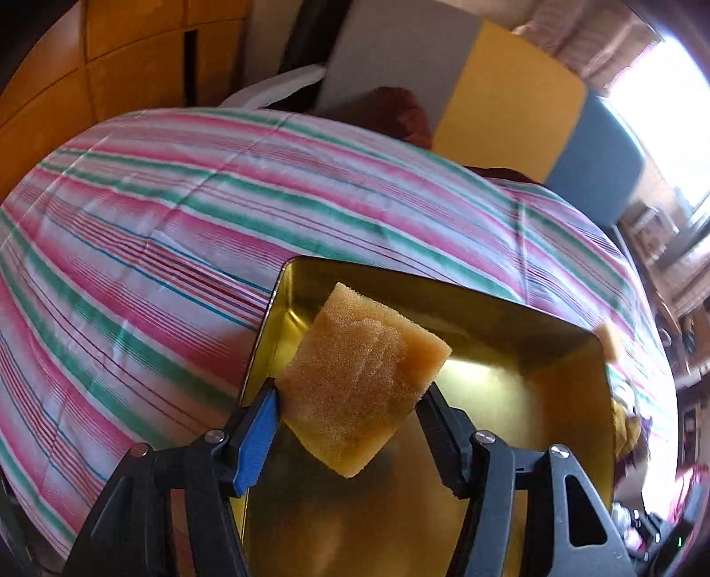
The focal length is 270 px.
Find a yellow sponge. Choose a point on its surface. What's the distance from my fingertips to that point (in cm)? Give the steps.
Where the fingertips would meet: at (348, 381), depth ≈ 13.1 cm
Yellow sponge: at (363, 365), depth ≈ 11.9 cm
Forward = object depth − fingertip depth = 11.9 − 13.1 = -1.2 cm
Right of the fingertips ≈ 0.7 cm
Down from the fingertips ≈ -1.0 cm
Distance = √(forward² + right² + down²) = √((-1.2)² + 0.7² + (-1.0)²) = 1.7 cm
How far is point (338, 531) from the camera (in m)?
0.119
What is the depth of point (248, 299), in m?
0.179
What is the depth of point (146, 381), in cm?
13.6
